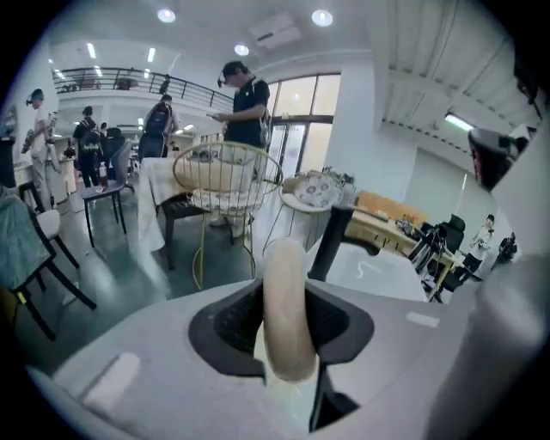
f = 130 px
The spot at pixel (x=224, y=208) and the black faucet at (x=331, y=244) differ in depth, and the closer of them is the black faucet at (x=331, y=244).
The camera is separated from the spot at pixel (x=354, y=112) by 2.72m.
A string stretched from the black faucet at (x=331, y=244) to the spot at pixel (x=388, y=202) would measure 3.77m.
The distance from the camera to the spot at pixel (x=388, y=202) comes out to 2.74m.
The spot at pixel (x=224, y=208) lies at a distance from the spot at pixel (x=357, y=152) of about 3.88m.
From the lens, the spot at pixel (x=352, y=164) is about 3.17m away.
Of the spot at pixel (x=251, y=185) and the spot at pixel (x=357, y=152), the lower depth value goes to the spot at pixel (x=251, y=185).
